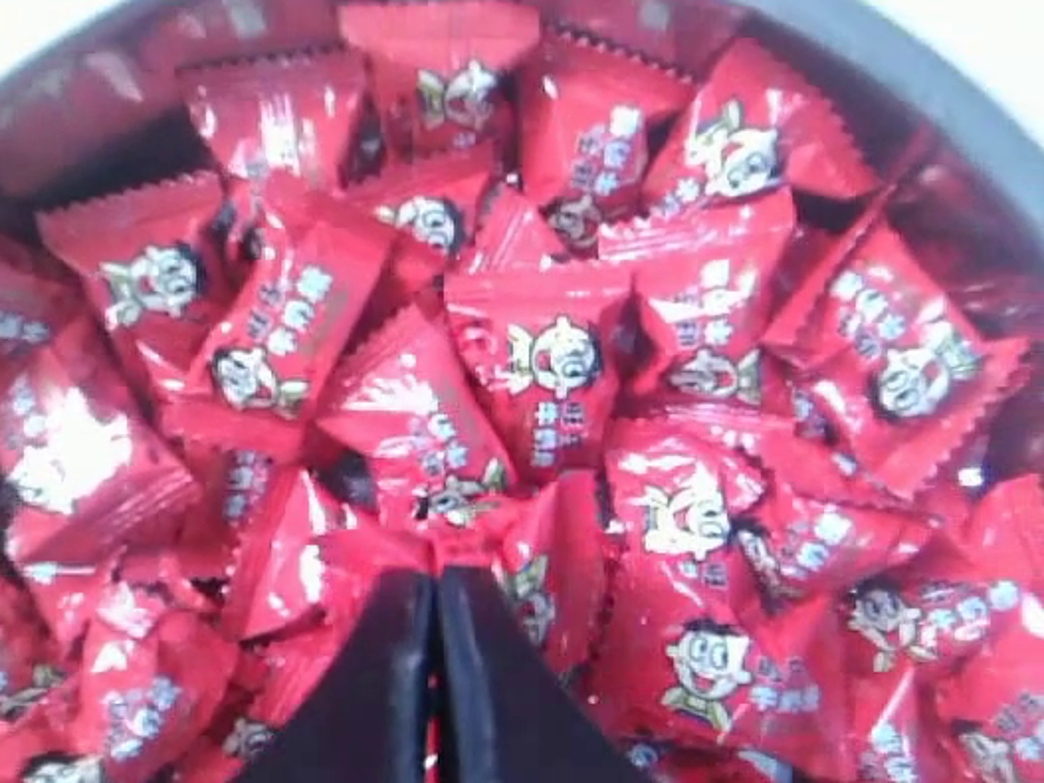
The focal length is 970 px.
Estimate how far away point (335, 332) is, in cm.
14.9
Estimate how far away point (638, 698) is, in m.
0.151
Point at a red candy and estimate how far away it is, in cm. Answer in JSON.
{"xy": [446, 56], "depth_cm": 14.7}
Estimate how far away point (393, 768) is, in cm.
7.4
